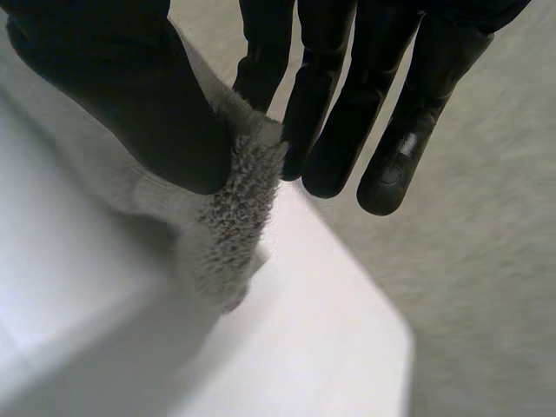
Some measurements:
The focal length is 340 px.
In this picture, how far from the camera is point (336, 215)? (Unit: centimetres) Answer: 68.6 cm.
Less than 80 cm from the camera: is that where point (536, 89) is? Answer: Yes.
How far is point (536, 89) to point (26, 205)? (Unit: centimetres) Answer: 66.6 cm.
